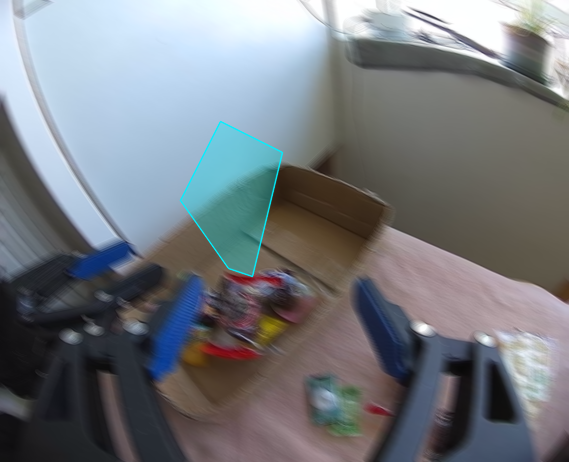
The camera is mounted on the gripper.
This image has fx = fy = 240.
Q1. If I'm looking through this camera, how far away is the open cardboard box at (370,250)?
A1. Somewhere near 18.9 centimeters.

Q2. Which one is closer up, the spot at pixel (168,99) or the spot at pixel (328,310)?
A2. Closer: the spot at pixel (328,310)

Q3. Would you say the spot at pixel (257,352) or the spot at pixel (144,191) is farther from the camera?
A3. The spot at pixel (144,191).

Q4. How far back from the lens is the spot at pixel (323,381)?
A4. I'd estimate 17.4 centimeters.

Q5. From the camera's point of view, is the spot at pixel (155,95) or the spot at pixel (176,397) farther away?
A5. The spot at pixel (155,95) is further away.

